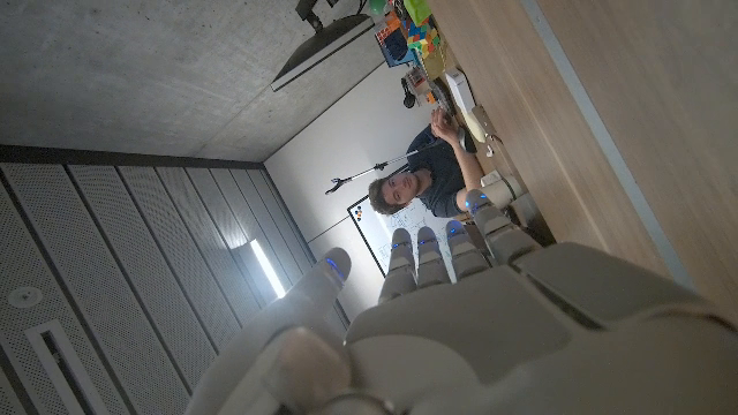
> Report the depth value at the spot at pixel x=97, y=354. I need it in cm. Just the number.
102.6
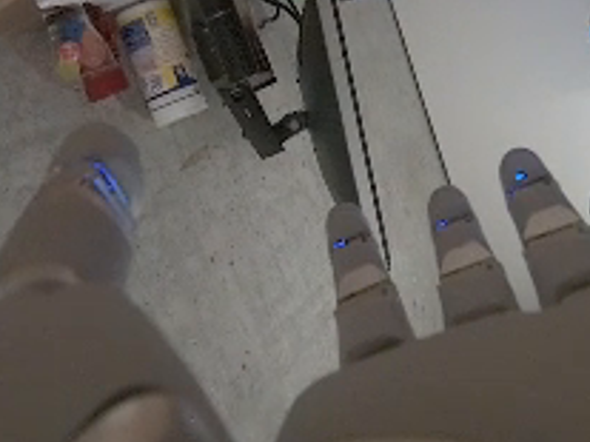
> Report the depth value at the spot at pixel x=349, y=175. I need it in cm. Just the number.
86.8
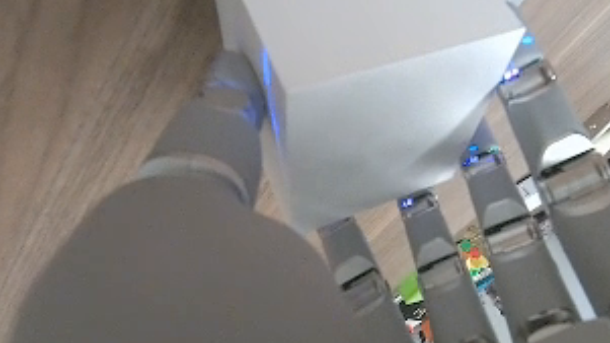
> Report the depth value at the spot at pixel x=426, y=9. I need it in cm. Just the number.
10.8
